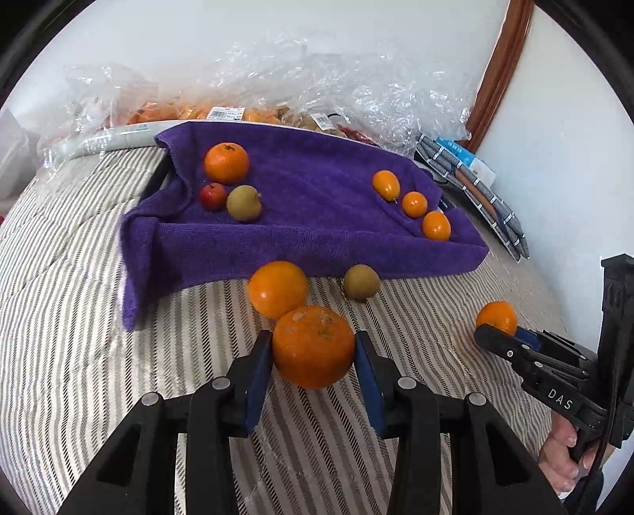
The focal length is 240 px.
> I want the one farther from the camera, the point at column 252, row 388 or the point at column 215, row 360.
Probably the point at column 215, row 360.
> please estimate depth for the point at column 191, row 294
5.4 in from the camera.
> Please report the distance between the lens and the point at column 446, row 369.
The camera is 6.0 in from the point at column 446, row 369.
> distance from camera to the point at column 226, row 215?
The point at column 226, row 215 sits about 7.1 in away.
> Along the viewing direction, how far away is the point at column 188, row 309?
Maybe 5.1 in.
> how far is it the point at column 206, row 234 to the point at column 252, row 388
It's about 3.4 in.
